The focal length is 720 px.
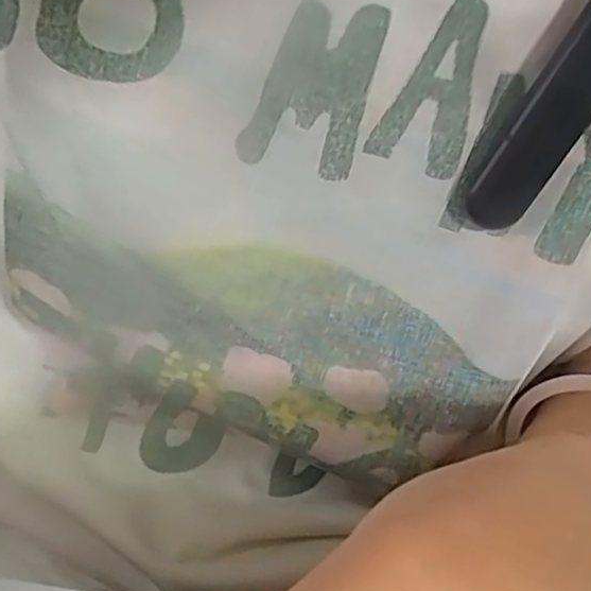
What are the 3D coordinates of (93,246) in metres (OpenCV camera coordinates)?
(-0.059, -0.014, 0.215)

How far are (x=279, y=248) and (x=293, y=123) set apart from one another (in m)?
0.04

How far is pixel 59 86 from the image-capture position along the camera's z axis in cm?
19.3

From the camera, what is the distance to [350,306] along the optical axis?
0.729 feet

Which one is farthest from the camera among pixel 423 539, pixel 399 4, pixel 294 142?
pixel 294 142

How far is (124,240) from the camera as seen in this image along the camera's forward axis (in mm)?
212

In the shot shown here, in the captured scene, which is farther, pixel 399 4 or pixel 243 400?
pixel 243 400

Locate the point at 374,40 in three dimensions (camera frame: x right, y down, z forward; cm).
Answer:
(2.0, -6.6, 18.7)

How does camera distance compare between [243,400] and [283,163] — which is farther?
[243,400]

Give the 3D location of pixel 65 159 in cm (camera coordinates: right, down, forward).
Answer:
(-6.4, -3.8, 20.3)

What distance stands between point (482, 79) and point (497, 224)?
0.128ft

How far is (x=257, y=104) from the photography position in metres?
0.20

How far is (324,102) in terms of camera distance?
19.7 centimetres

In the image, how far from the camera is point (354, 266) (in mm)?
217

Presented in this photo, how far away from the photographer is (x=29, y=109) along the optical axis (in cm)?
19.8

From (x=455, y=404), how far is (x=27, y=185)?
0.465 feet

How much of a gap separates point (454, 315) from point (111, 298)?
0.340 feet

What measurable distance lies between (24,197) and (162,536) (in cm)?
12.4

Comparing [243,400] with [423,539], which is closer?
[423,539]

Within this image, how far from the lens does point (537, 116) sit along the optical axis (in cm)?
18.1

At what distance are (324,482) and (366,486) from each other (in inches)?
0.66

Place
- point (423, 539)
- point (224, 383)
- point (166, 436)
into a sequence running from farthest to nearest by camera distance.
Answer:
point (166, 436), point (224, 383), point (423, 539)

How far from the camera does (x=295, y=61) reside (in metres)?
0.19
